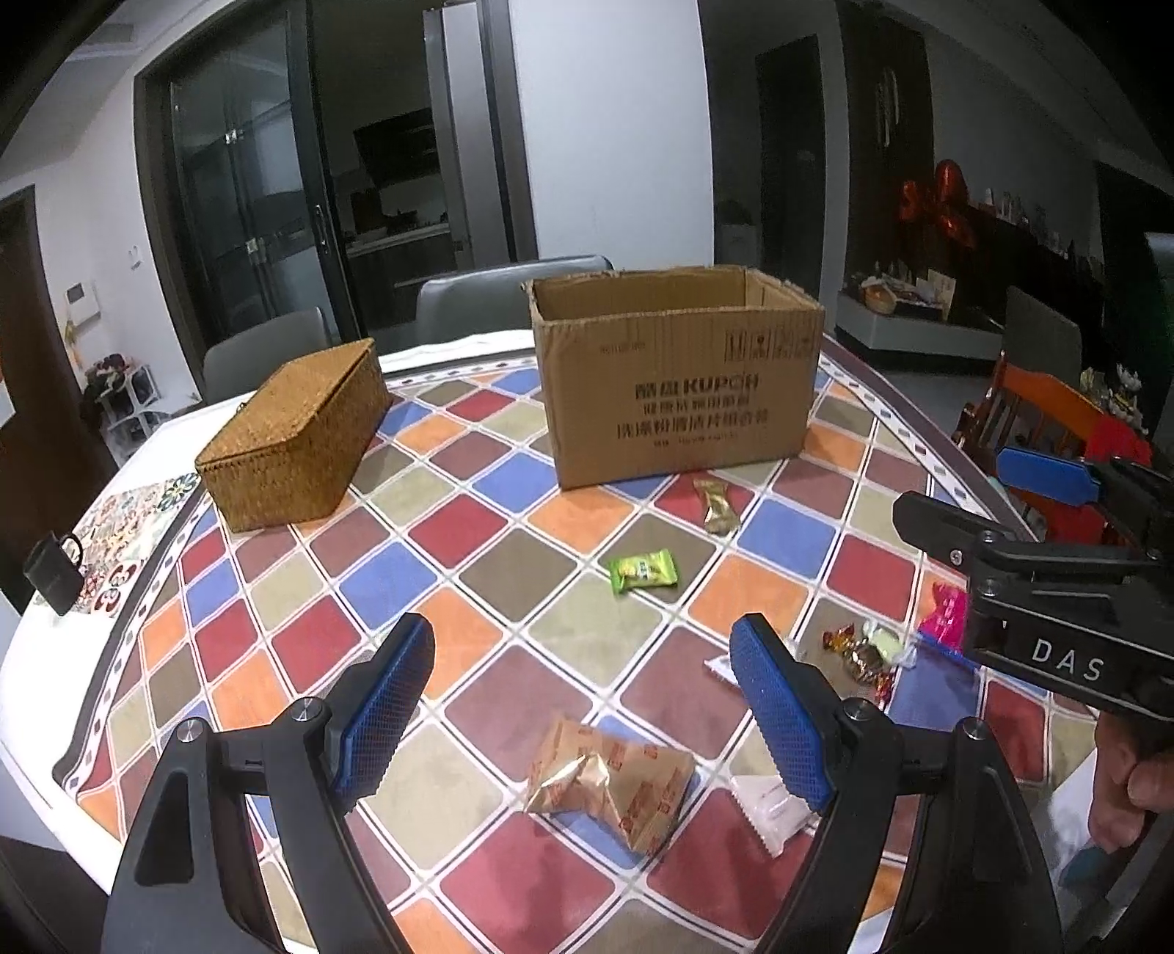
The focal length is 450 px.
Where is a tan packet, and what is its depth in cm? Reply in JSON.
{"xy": [613, 782], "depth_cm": 17.2}
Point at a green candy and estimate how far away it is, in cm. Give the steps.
Position in the image: (643, 569)
Edges: (609, 579), (676, 567)
Size in the image = sqrt((676 - 609)^2 + (579 - 567)^2) = 68 px
Actual size ≈ 4.8 cm
Depth = focal length * actual size / size in the image = 450 * 4.8 / 68 = 31.8 cm
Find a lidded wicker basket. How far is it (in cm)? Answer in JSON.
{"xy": [298, 434], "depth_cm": 34.2}
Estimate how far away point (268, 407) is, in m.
0.405
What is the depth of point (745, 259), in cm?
307.7
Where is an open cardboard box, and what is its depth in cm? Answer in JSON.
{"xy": [679, 382], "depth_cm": 33.0}
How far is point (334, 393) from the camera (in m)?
0.409
